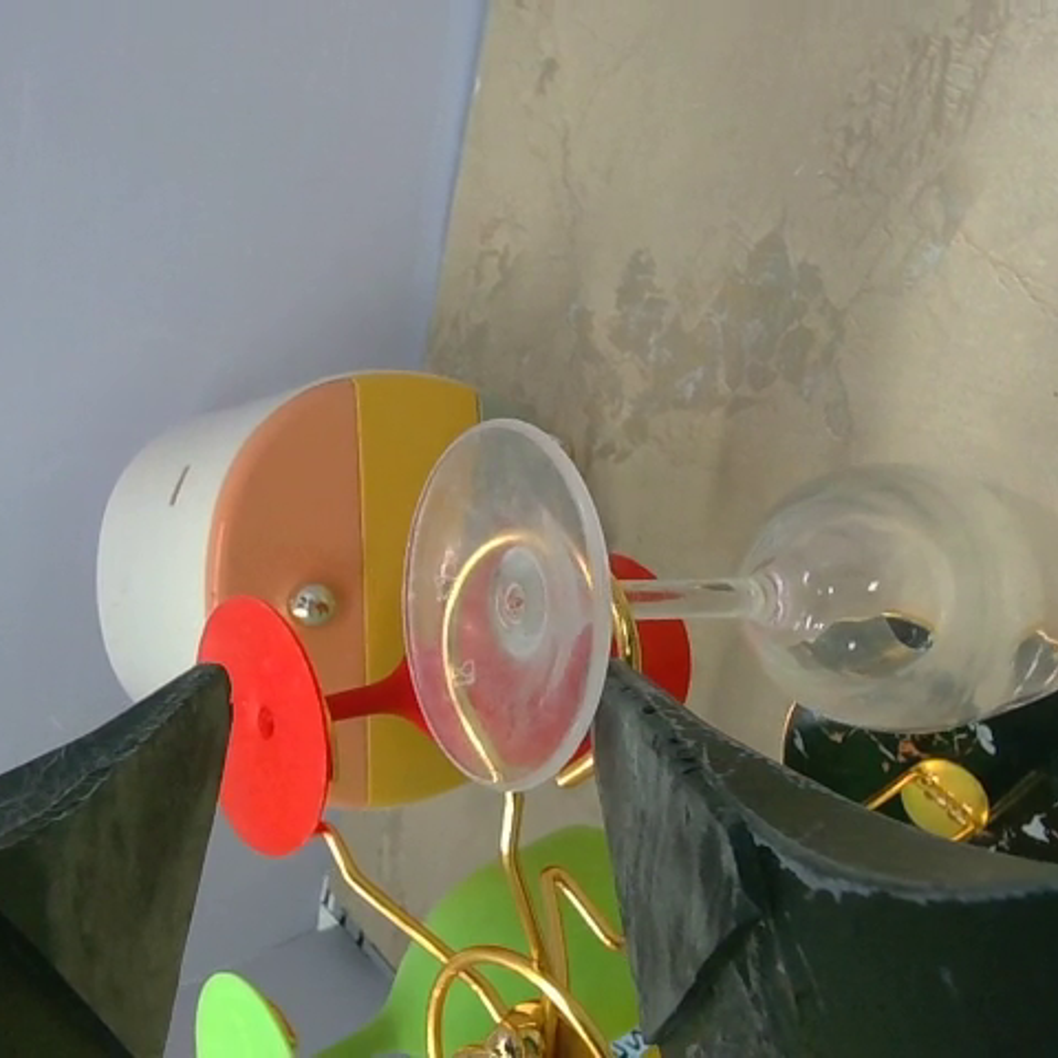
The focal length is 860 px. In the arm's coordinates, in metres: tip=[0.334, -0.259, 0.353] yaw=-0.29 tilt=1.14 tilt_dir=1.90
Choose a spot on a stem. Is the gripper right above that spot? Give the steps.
Stem: at (741, 596)
Going straight down, the gripper lands at: (526, 665)
Offset right in the image ≈ -0.002 m
Offset up in the image ≈ 0.010 m
Image right, in the arm's axes = (cos(yaw), sin(yaw)) = (cos(-0.29), sin(-0.29)) = (0.958, -0.286)
Image up, in the arm's axes = (-sin(yaw), cos(yaw)) = (0.286, 0.958)
Move = offset right * image right + offset up * image up = -0.002 * (0.958, -0.286) + 0.010 * (0.286, 0.958) = (0.001, 0.010) m
New position = tip + move = (0.334, -0.259) + (0.001, 0.010) = (0.335, -0.249) m
Distance to move = sqrt(0.001^2 + 0.010^2) = 0.010 m
Lined up (within 0.02 m)? 0.010 < 0.02, so yes
